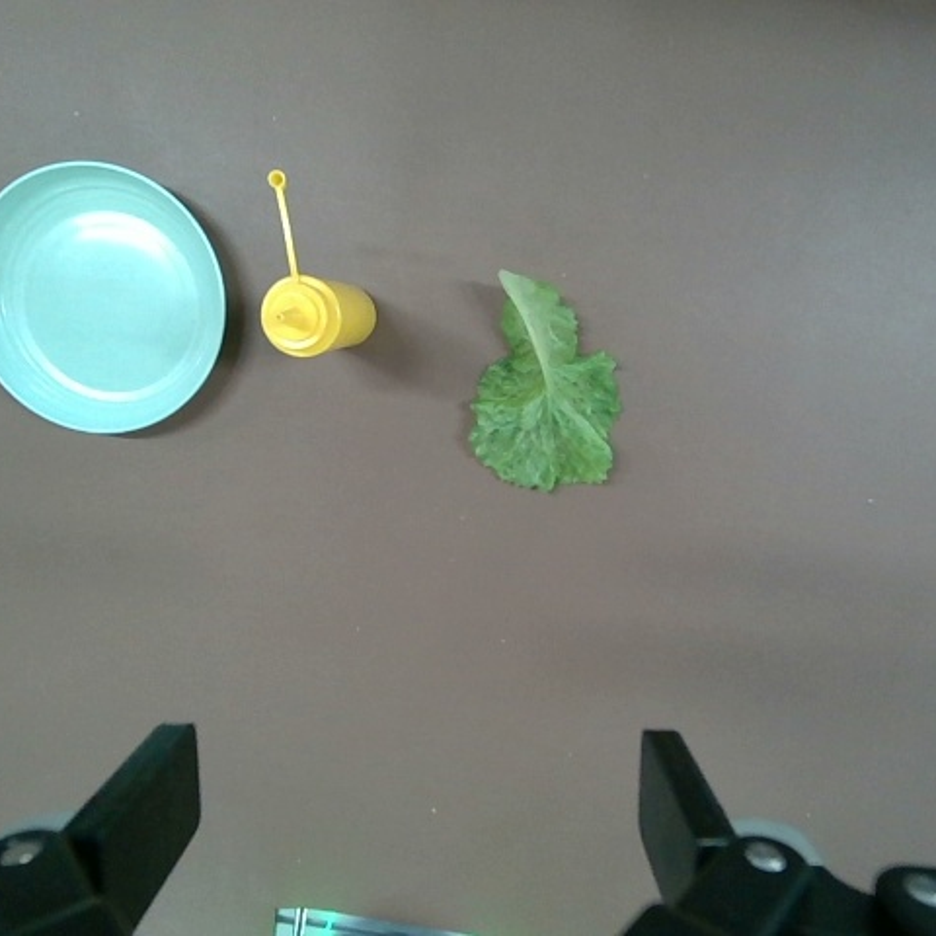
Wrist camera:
- How far sideways must you move the gripper to be aligned with the green lettuce leaf? Use centimetres. Roughly is fine. Use a full sentence.
- To line the gripper up with the green lettuce leaf, it needs to move 7 centimetres right.
- Measure the gap from the fingertips to the yellow squeeze bottle. Use centimetres. Roughly is fine. Use a full sentence.
- The separation between the fingertips and the yellow squeeze bottle measures 32 centimetres.
- Up or down relative to the camera picture to get the arm pointing at the green lettuce leaf? Use a full sentence.
- For the fingers to point right at the green lettuce leaf, the wrist-cam view says move up.
- In the approach direction, what's the distance between the fingertips and the green lettuce leaf? Use centimetres. Roughly is fine. Use a full sentence.
- The remaining forward travel before the fingers are even with the green lettuce leaf is 41 centimetres.
